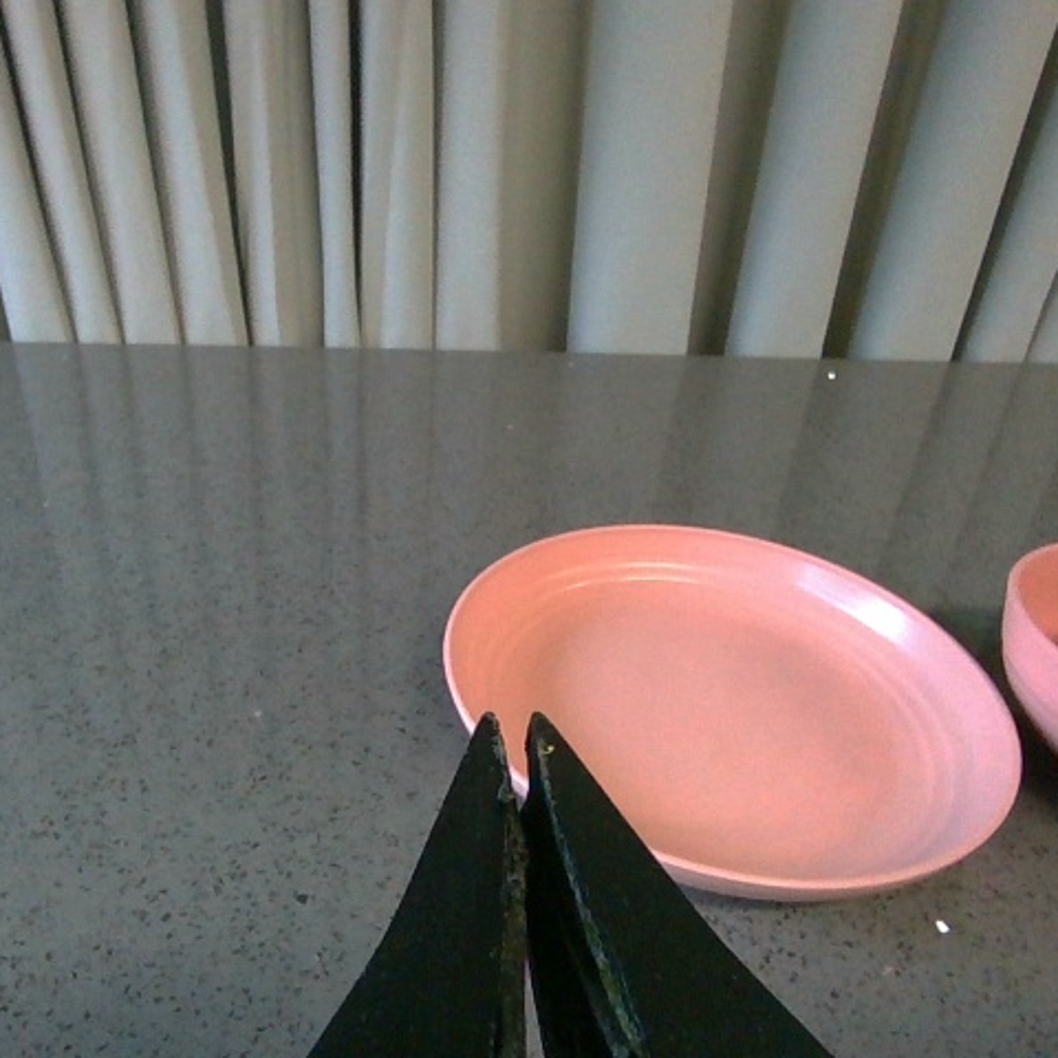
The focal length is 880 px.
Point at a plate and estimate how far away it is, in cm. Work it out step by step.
Pixel: (792, 732)
Edge pixels: (475, 581), (986, 836)
Apparent size = sqrt((986 - 475)**2 + (836 - 581)**2) = 571 px
Physical size ~ 19.0 cm
Distance = focal length * physical size / apparent size = 880 * 19.0 / 571 = 29.3 cm
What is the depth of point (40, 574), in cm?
41.4
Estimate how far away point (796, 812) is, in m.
0.284
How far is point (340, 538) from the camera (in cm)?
44.7
